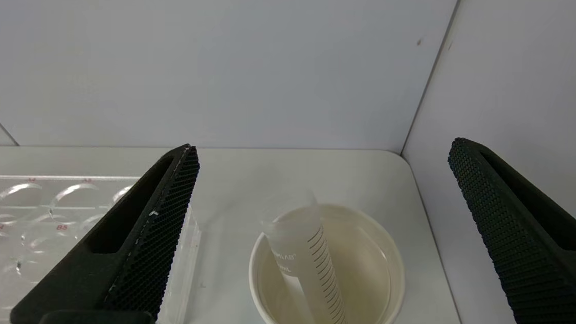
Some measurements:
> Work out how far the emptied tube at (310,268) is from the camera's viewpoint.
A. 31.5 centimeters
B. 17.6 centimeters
B
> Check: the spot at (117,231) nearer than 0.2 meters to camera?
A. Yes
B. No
A
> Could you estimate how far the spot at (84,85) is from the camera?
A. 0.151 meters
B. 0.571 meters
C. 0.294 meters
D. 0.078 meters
C
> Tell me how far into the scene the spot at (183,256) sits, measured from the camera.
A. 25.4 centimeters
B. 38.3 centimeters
A
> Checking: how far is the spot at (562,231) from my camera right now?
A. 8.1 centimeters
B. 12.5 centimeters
A
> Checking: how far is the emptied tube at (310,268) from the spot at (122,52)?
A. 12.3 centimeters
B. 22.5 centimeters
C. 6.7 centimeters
B
